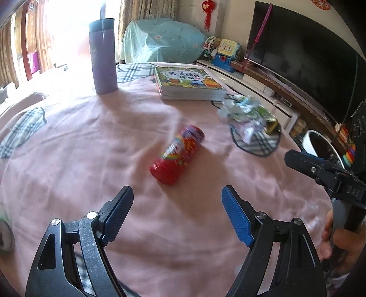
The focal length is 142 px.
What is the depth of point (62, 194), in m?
0.131
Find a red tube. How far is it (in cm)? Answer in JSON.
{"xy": [177, 154], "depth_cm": 16.5}
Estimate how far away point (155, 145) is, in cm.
20.3
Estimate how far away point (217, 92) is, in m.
0.306
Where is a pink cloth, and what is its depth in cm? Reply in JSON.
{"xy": [91, 148], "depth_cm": 18.6}
